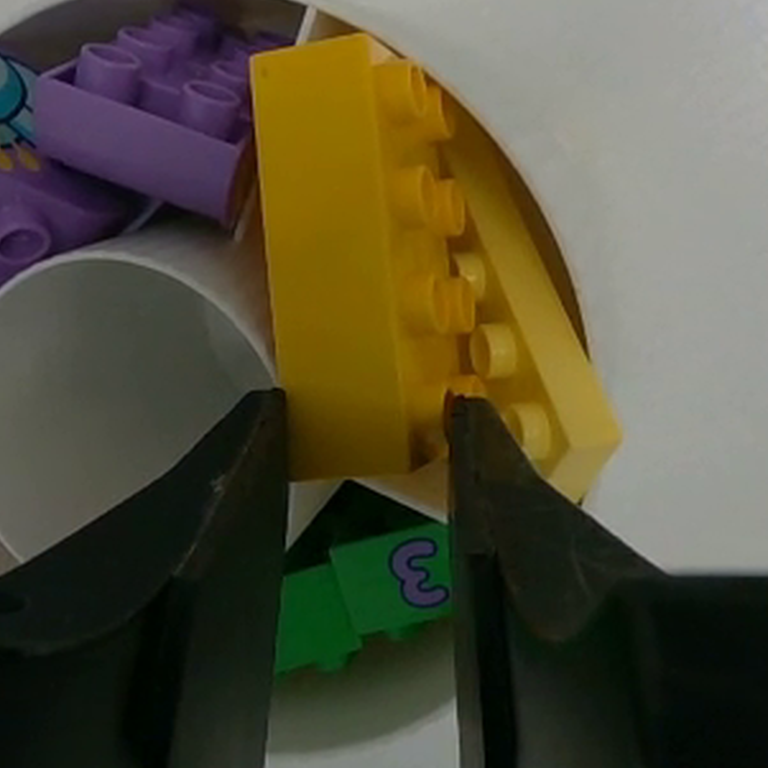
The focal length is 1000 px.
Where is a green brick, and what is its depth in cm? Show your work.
Position in the image: (394, 583)
Edges: (386, 534), (409, 626)
Span in pixels = √((409 − 386)² + (626 − 534)²) = 95 px
Real span ≈ 1.9 cm
Distance from the camera = focal length × real span / span in pixels = 1000 × 1.9 / 95 = 20.0 cm
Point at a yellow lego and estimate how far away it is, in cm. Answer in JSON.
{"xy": [412, 292], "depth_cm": 14.6}
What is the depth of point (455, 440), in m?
0.123
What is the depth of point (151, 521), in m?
0.095
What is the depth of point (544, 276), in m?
0.169
